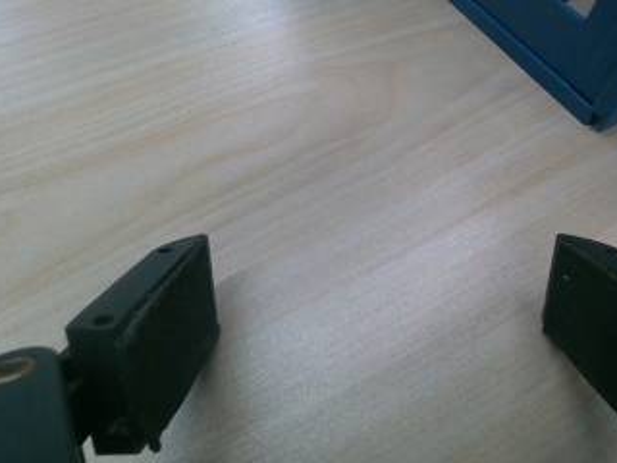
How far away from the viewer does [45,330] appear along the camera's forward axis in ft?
0.36

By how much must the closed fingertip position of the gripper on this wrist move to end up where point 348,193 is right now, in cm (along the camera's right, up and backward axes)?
(-0.6, 1.9, -1.1)

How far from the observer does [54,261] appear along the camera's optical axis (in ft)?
0.39

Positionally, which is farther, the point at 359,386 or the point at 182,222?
the point at 182,222

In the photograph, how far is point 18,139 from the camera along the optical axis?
141 mm

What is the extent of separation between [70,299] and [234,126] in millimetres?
69

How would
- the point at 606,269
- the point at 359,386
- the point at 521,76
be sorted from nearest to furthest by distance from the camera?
the point at 606,269
the point at 359,386
the point at 521,76

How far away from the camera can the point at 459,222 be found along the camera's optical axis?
0.12m

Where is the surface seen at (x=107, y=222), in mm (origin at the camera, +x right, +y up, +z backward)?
(-57, 3, -124)

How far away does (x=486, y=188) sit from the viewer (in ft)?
0.40

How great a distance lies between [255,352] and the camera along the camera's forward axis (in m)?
0.10

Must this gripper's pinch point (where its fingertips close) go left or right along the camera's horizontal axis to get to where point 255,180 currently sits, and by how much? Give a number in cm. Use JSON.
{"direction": "left", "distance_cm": 3.3}

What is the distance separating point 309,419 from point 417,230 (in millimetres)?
57

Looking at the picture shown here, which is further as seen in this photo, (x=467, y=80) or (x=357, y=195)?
(x=467, y=80)

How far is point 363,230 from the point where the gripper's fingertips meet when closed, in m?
0.009

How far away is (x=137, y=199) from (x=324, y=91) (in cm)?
7.0

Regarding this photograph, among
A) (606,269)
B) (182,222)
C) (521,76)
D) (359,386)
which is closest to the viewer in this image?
(606,269)

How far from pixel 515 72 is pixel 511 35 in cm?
1.3

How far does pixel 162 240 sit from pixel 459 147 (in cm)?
9.3

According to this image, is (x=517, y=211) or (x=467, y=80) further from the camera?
(x=467, y=80)

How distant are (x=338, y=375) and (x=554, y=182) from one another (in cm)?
8.6

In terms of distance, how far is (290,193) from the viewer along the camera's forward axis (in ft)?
0.41

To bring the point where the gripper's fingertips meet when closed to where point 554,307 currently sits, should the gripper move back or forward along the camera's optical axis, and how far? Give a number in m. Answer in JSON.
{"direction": "back", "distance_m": 0.028}

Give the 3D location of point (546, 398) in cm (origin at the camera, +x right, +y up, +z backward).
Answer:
(5.5, -3.9, -9.3)

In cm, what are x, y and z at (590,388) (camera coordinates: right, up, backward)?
(6.6, -3.7, -9.3)

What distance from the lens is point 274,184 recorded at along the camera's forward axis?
12.7 centimetres

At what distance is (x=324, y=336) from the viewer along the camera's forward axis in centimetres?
10.4
